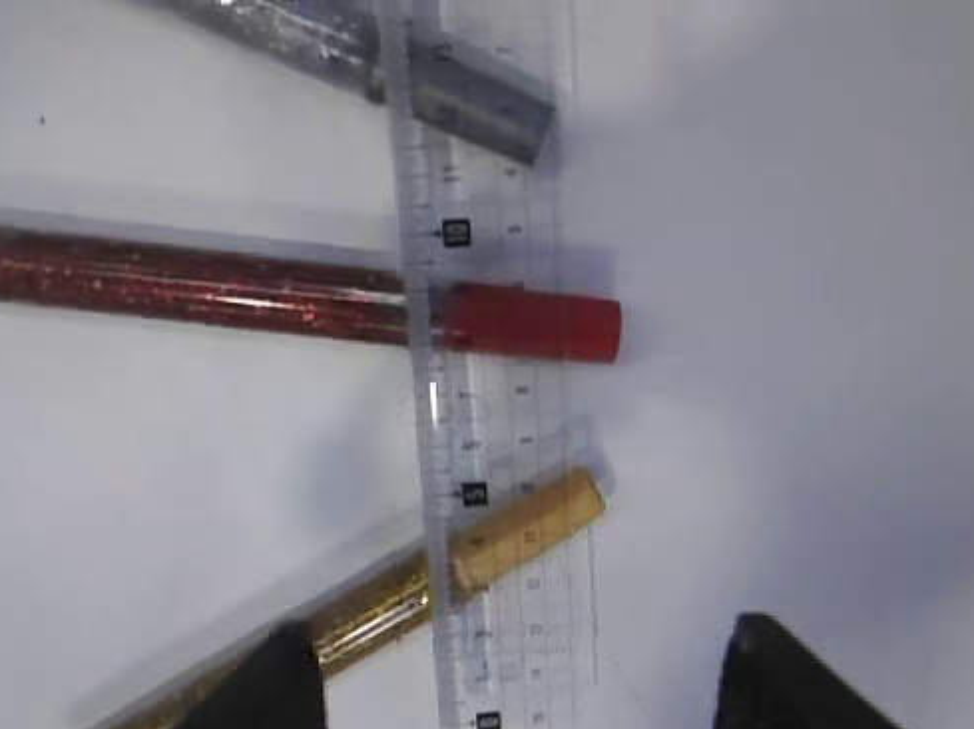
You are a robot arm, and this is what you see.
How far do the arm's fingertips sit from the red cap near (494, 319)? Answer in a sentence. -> The red cap near (494, 319) lies roughly 8.2 cm from the fingertips.
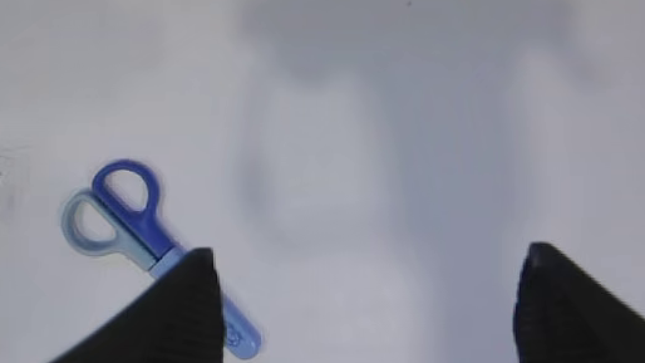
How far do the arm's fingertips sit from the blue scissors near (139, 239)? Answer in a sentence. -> The blue scissors near (139, 239) lies roughly 22.8 cm from the fingertips.
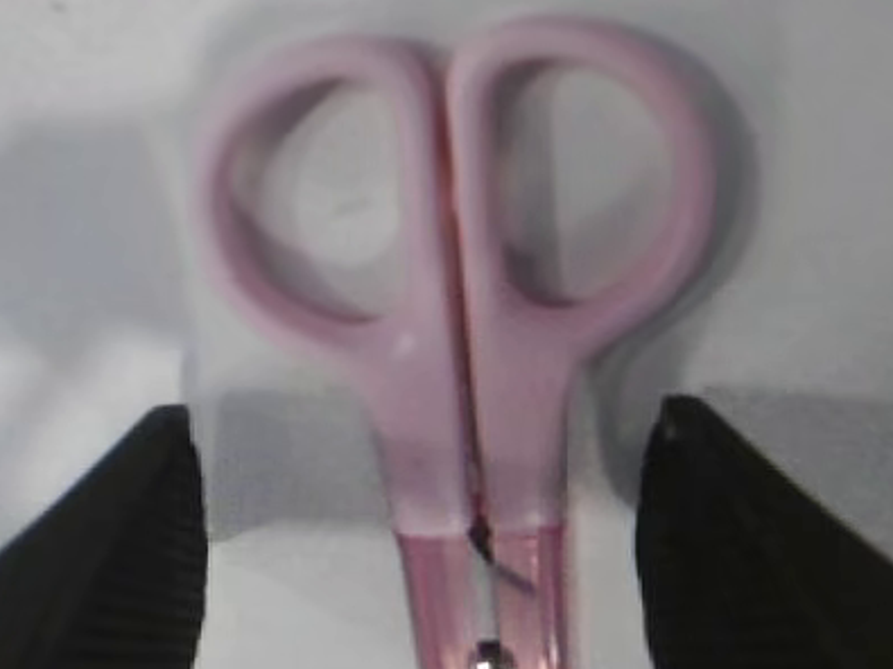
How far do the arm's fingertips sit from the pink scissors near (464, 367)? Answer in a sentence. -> The pink scissors near (464, 367) lies roughly 0.9 cm from the fingertips.
